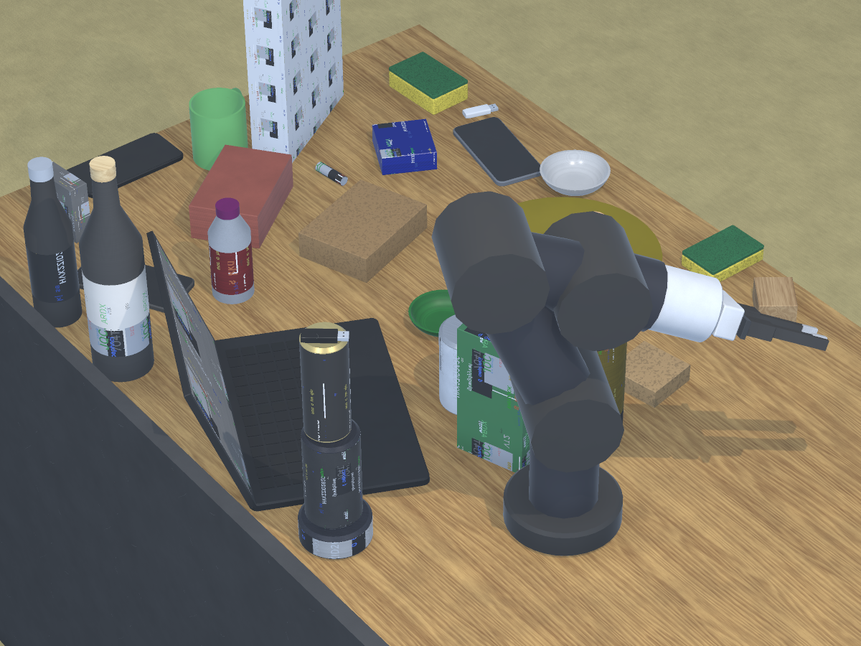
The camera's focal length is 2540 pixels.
**How much distance separates the camera from the block at (775,297)?
A. 530 centimetres B. 319 centimetres**
B

**Report the depth value at the plug at (479,110).
A. 1512 centimetres B. 357 centimetres C. 3110 centimetres D. 735 centimetres**
B

**Depth to the box at (245,184), please.
A. 187 centimetres B. 336 centimetres**
B

**Between pixel (334,453) and the battery at (331,174), which is nearer the lens?
A. pixel (334,453) B. the battery at (331,174)**
A

